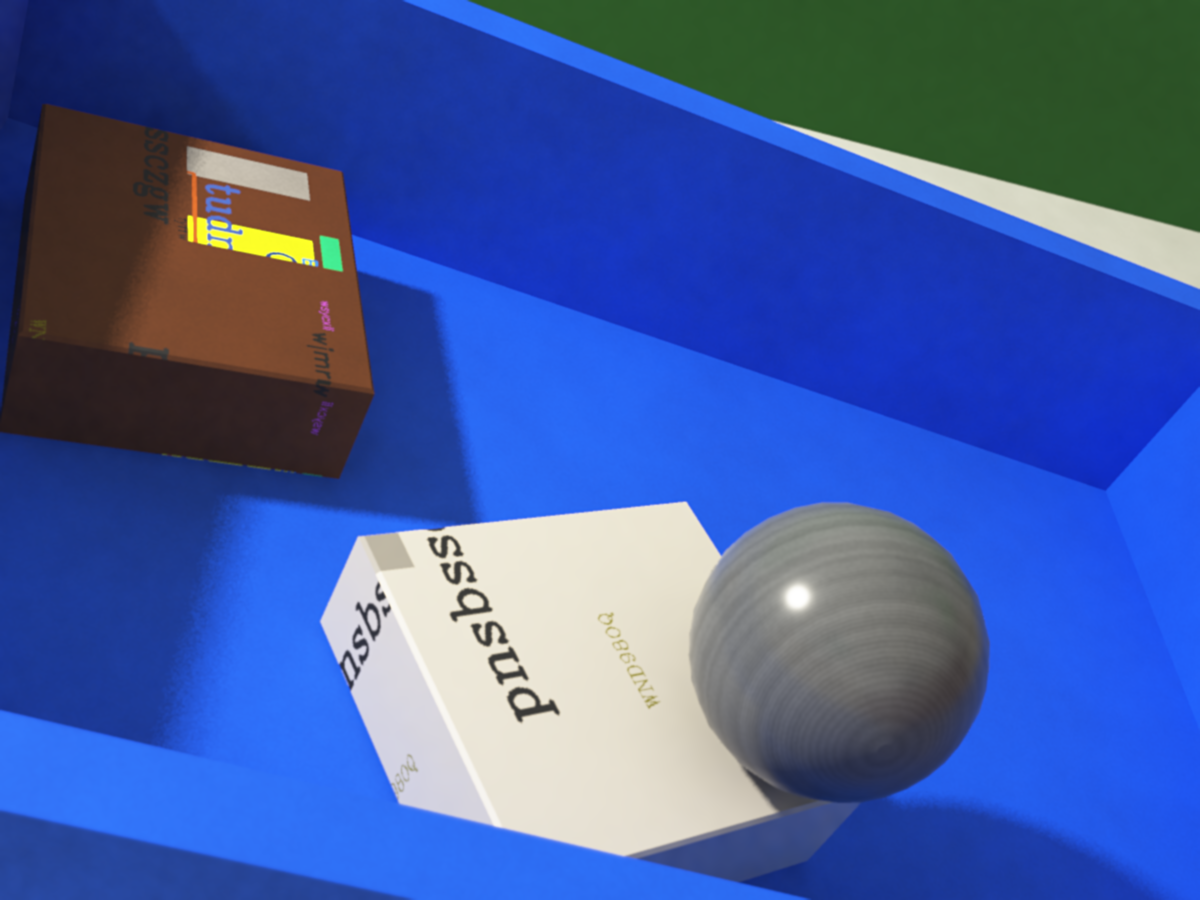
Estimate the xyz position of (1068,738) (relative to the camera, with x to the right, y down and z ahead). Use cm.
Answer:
(12.3, 7.6, 38.0)

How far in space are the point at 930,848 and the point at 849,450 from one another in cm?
13.7

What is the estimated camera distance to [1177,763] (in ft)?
1.28

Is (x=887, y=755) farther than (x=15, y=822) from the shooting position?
Yes

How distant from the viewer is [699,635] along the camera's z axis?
0.887ft

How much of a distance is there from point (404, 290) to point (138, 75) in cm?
8.8

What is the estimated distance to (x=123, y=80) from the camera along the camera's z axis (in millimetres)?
378

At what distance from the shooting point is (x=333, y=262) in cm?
34.8

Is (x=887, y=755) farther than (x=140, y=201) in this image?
No

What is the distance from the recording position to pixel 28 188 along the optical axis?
1.145 ft

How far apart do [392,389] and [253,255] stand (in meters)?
0.05

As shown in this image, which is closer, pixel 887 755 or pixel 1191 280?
pixel 887 755

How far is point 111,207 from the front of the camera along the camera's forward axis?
1.080 feet

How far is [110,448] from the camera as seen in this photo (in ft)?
1.04

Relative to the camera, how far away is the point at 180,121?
386 mm

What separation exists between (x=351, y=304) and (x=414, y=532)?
2.76 inches

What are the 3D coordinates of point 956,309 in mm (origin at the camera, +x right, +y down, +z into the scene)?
(106, -42, 430)
